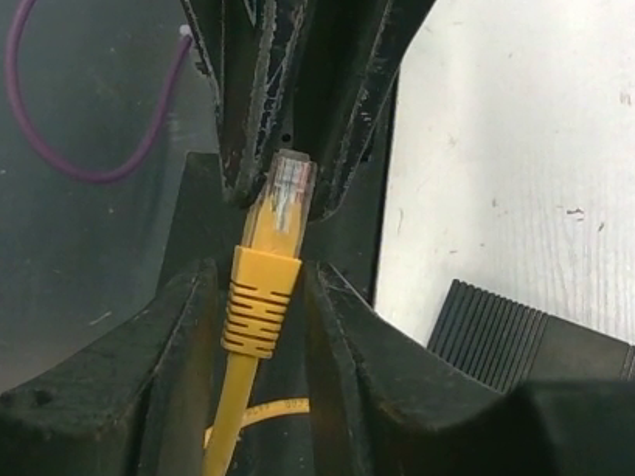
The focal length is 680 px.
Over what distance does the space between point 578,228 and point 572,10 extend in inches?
6.18

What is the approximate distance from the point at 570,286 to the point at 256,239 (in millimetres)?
285

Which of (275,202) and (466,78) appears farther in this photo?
(466,78)

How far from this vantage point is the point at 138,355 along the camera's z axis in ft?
0.29

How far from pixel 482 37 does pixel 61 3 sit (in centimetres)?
33.5

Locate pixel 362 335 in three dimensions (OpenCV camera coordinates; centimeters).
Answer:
(0.6, 1.4, 10.1)

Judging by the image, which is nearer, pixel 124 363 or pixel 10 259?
pixel 124 363

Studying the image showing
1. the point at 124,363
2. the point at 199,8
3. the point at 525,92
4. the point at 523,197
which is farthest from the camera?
the point at 525,92

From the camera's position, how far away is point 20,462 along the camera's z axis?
41 millimetres

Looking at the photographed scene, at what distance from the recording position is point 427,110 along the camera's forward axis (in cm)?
43.7

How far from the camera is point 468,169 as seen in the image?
417 millimetres

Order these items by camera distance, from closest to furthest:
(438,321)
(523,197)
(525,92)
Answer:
(438,321) → (523,197) → (525,92)

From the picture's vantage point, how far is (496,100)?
43.2 cm

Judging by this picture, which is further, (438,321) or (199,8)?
(438,321)

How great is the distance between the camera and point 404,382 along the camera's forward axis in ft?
0.27

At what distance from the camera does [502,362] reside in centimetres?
34.8

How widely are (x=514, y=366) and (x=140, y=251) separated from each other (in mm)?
235

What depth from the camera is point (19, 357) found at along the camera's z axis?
0.42 m

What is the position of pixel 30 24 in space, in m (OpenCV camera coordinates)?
(-0.236, -0.176, 0.528)

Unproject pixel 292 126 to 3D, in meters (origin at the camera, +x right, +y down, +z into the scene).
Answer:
(-0.005, -0.024, 0.143)

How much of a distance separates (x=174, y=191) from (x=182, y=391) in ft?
1.20

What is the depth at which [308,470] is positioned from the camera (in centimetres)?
36.6

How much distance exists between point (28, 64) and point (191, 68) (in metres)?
0.14
